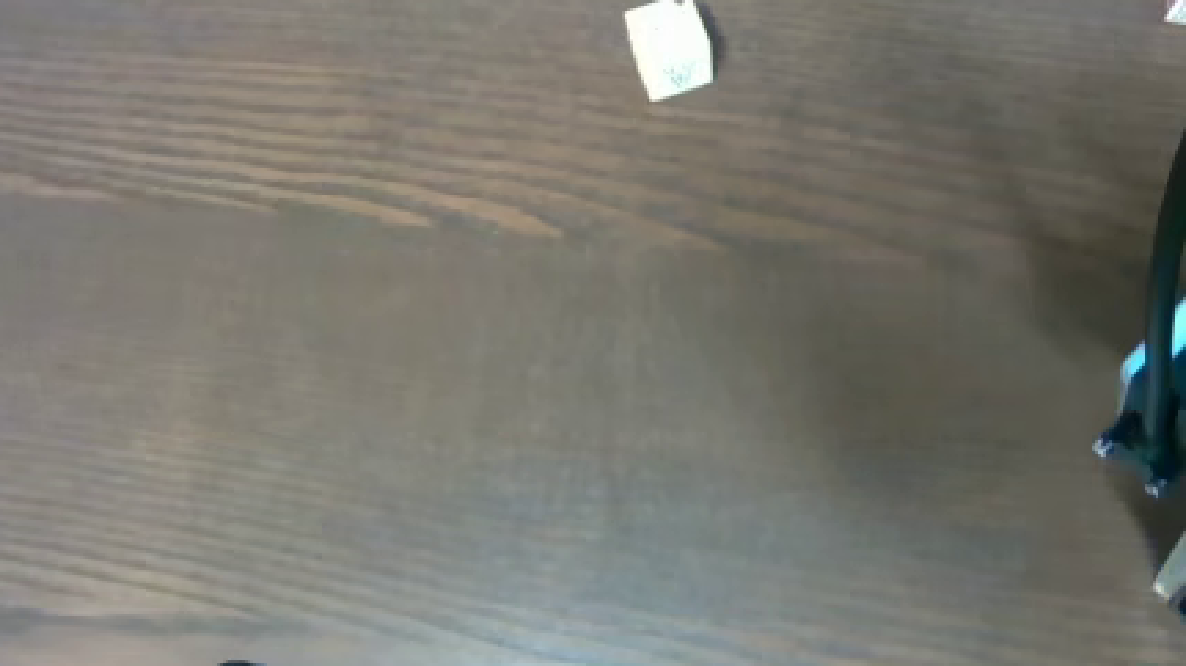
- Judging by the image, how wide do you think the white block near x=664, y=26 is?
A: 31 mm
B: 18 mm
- A
